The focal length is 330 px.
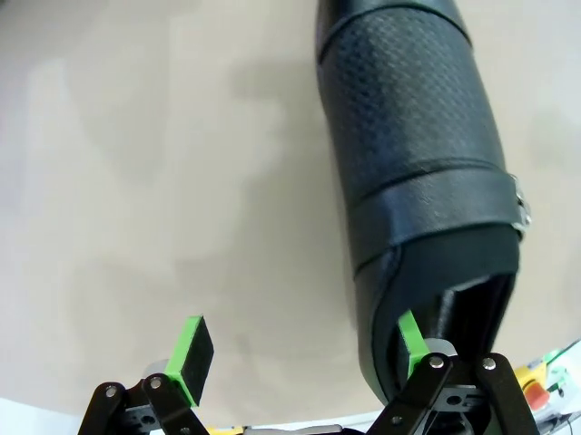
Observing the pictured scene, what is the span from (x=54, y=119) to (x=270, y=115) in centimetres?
14.2

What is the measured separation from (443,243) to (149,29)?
0.604 feet

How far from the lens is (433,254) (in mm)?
105

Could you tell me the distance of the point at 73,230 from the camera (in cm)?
19.1

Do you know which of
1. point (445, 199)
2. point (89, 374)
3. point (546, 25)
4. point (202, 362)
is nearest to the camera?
point (445, 199)

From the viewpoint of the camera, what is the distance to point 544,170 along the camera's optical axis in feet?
0.620

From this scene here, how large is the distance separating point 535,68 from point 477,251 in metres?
0.166

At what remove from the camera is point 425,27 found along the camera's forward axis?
119 mm

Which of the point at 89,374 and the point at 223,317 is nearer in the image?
the point at 223,317

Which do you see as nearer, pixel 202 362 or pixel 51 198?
pixel 202 362

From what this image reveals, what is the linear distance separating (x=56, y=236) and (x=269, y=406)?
0.215 m

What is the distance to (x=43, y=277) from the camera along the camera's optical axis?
0.202 metres

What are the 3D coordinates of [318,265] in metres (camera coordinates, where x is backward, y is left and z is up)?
(-0.205, -0.015, -0.026)

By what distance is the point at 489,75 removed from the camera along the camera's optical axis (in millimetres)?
167

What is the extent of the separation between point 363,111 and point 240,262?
12.0cm

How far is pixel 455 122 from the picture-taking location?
0.115 meters

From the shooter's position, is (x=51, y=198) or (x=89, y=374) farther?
(x=89, y=374)

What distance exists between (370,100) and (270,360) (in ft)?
0.626

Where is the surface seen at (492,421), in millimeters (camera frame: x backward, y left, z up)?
(-66, -54, -54)

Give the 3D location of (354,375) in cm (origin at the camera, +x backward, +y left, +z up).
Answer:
(-24.0, -4.8, -12.1)

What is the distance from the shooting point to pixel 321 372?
0.237 meters

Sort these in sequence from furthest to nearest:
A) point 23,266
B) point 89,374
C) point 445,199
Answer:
point 89,374, point 23,266, point 445,199

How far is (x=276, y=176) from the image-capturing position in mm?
185
